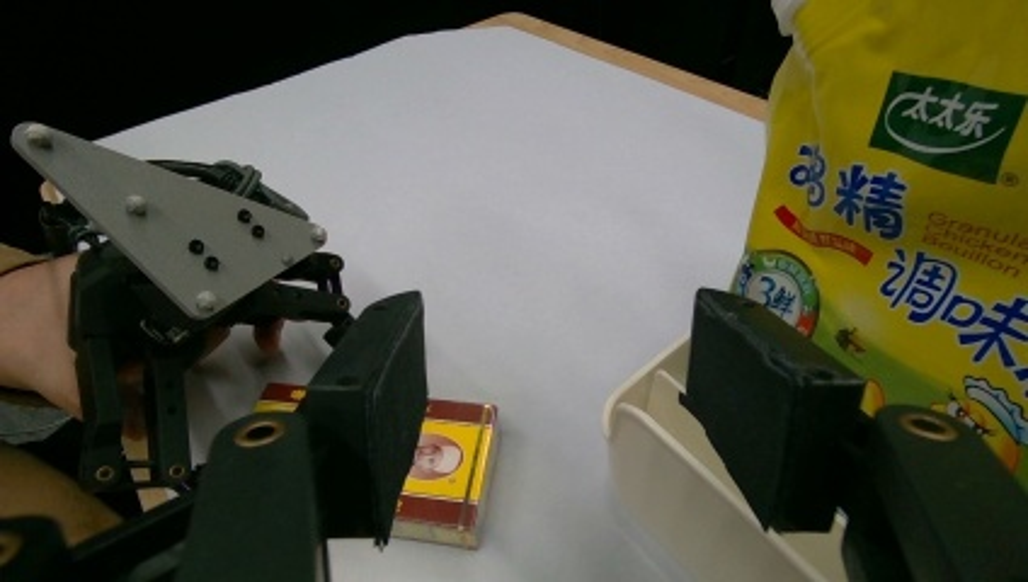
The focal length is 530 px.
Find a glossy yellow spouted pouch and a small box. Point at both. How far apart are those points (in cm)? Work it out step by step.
Glossy yellow spouted pouch: at (883, 263), depth ≈ 15.2 cm
Small box: at (440, 508), depth ≈ 21.2 cm
Gap in the image plane ≈ 16.7 cm
Depth gap = 21.2 - 15.2 = 6.0 cm
Total distance = sqrt(gap in the image plane^2 + depth gap^2) = sqrt(16.7^2 + 6.0^2) = 17.7 cm
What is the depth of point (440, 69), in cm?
55.9
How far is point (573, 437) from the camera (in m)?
0.26
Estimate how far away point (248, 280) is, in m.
0.18
